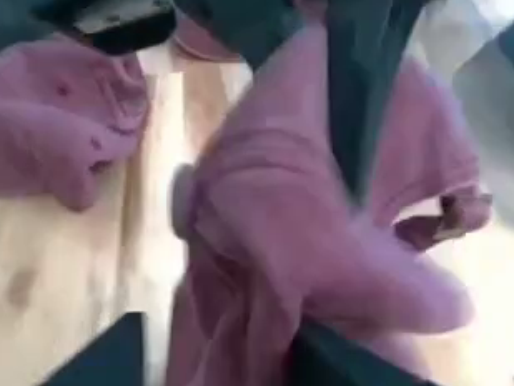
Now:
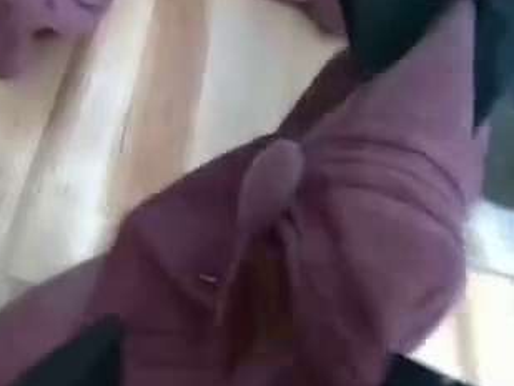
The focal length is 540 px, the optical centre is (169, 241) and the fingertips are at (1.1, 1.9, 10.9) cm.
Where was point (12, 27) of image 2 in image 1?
[73, 172]
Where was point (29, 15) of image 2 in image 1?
[82, 159]
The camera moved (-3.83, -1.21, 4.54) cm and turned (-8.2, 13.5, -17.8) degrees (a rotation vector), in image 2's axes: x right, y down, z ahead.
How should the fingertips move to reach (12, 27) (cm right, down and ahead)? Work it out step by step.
Same point in image 1: (73, 172)
Lens distortion: small
Without the rotation = (73, 172) rotated by (8.2, -13.5, 17.8) degrees = (-28, 34)
Shift in x = -28 - 12 = -40 px
Pixels from centre = -28 - 169 = -197 px
Depth = (focal length × move right - pixels from centre × move ahead) / shift = (540 × (-3.83) - (-197) × 4.54) / (-40) = (-2068.2 - (-894.38)) / (-40) = -1173.82 / (-40) = 29.3 cm
Right of the camera ≈ -8.6 cm
Down from the camera ≈ -11.7 cm
From the fingertips = (right, down, depth) - fingertips = (-8.6, -11.7, 29.3) - (1.1, 1.9, 10.9) = (-9.7, -13.6, 18.4) cm
Would closing now pinch that exact spot? no
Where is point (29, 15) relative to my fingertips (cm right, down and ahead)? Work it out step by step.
Same point in image 1: (82, 159)
Lens distortion: small
Without the rotation = (82, 159) rotated by (8.2, -13.5, 17.8) degrees = (-14, 24)
Shift in x = -14 - 29 = -43 px
Pixels from centre = -14 - 169 = -183 px
Depth = (focal length × move right - pixels from centre × move ahead) / shift = (540 × (-3.83) - (-183) × 4.54) / (-43) = (-2068.2 - (-830.82)) / (-43) = -1237.38 / (-43) = 28.8 cm
Right of the camera = (x - centre x) × depth / focal length = (29 - 169) × 28.8 / 540 = -7.5 cm
Down from the camera = (y - centre y) × depth / focal length = (15 - 241) × 28.8 / 540 = -12.1 cm
From the fingertips = (right, down, depth) - fingertips = (-7.5, -12.1, 28.8) - (1.1, 1.9, 10.9) = (-8.6, -14.0, 17.9) cm
Would closing now pinch that exact spot? no
